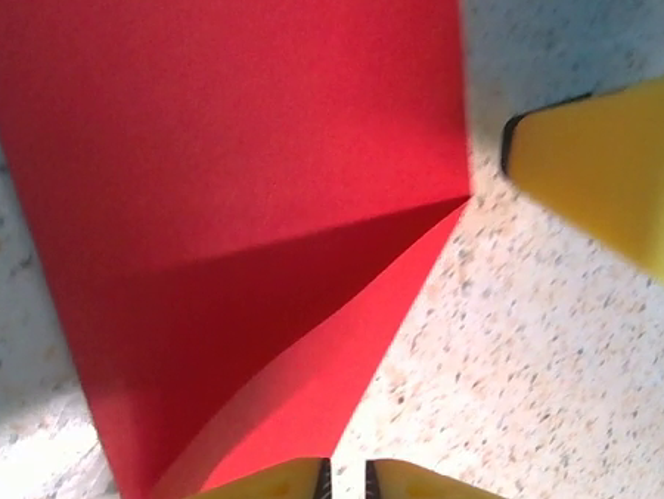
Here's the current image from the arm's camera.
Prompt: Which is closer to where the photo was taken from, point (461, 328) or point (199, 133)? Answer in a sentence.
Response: Point (199, 133) is in front.

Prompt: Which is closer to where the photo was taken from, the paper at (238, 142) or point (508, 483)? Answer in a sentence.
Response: The paper at (238, 142) is in front.

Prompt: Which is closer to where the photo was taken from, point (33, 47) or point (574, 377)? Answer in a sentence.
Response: Point (33, 47) is in front.

